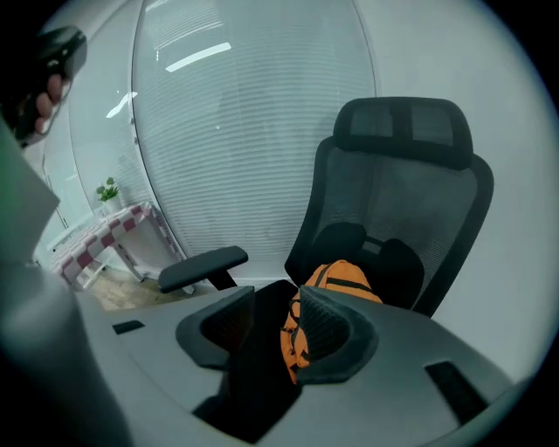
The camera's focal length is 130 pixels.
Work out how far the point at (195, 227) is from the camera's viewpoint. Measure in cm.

67.3 cm.

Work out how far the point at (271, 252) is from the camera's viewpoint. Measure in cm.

77.2 cm.

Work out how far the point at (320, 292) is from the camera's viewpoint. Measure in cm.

8.4 cm.

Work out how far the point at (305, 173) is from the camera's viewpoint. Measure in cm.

53.5 cm.

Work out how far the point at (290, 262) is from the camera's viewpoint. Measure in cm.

48.0 cm.

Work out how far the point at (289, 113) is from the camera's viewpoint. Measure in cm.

41.9 cm.

